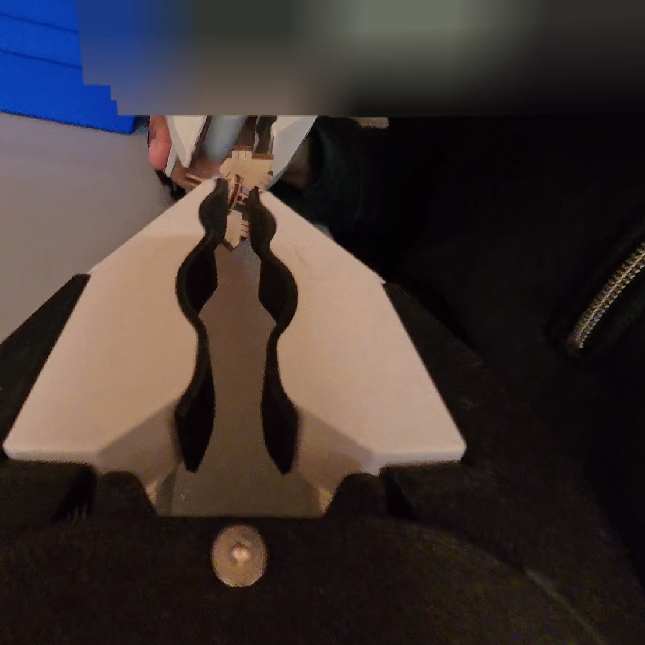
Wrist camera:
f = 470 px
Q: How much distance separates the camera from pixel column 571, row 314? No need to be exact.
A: 21cm
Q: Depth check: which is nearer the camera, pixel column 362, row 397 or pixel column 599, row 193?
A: Pixel column 362, row 397
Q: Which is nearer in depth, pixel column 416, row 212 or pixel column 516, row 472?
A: Pixel column 516, row 472
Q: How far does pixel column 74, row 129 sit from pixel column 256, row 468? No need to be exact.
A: 29cm
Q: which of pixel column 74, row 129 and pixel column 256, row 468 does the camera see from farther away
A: Pixel column 74, row 129
